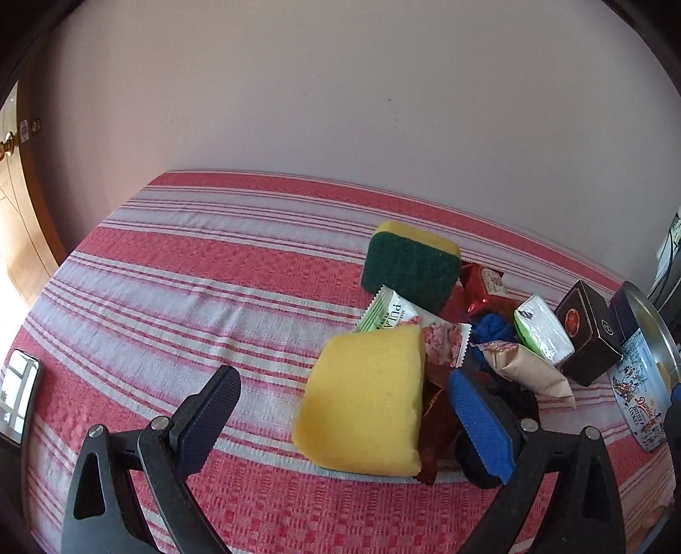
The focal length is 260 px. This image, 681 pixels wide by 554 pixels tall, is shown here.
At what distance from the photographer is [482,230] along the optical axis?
0.328 m

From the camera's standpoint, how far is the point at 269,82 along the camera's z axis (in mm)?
254

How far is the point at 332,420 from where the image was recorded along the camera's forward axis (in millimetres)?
101

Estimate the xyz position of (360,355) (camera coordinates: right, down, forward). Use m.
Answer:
(0.009, 0.028, 0.119)

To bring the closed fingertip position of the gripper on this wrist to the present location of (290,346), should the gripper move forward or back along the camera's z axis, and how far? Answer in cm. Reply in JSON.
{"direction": "forward", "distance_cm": 3.4}

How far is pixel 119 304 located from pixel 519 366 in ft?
0.920

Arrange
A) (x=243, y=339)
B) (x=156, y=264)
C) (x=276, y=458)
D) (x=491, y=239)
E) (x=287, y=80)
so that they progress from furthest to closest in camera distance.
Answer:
(x=491, y=239) > (x=287, y=80) > (x=156, y=264) > (x=243, y=339) > (x=276, y=458)

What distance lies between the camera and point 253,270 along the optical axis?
207 mm

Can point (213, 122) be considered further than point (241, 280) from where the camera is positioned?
Yes

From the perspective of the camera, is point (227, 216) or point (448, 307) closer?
point (448, 307)

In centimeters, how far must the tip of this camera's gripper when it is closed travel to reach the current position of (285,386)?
3.9

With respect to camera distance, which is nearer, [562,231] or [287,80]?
[287,80]

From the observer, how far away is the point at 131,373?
0.126 meters

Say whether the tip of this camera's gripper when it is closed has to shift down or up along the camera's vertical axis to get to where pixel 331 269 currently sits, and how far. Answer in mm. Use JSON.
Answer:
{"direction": "up", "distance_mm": 55}

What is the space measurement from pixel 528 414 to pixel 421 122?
34.1 centimetres

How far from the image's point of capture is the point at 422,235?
0.167 metres

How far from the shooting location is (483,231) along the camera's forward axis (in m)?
0.329

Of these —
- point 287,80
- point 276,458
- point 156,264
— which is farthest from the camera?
point 287,80

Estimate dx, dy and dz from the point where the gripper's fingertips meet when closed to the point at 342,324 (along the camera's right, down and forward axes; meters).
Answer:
(0.002, -0.014, 0.051)

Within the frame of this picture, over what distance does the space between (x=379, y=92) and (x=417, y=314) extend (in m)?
0.284

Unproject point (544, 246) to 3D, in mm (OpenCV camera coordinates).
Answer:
(355, -83, 351)

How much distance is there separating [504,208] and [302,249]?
34.0 centimetres

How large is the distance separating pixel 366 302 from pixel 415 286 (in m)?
0.040

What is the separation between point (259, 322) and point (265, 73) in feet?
1.047

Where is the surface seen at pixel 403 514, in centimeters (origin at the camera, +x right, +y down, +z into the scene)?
(3.3, 11.4, 9.8)

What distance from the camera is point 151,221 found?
0.785 ft

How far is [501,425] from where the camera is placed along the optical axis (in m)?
0.065
